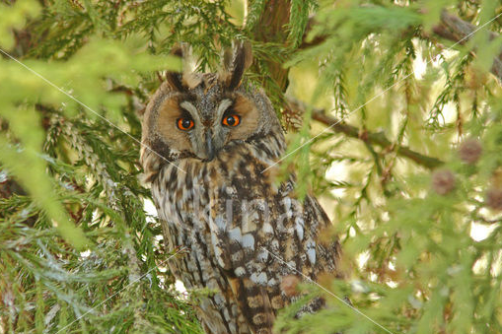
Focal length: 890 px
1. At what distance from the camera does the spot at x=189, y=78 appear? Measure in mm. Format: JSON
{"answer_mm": 631}
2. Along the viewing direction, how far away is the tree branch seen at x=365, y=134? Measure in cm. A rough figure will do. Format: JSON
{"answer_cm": 72}
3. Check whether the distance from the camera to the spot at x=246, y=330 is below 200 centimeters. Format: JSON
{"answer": true}
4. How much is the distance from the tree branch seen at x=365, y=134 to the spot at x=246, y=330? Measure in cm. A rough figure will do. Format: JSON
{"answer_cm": 20}
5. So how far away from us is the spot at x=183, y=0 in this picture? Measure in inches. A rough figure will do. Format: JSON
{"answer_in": 25}
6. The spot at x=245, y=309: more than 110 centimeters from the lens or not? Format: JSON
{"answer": false}
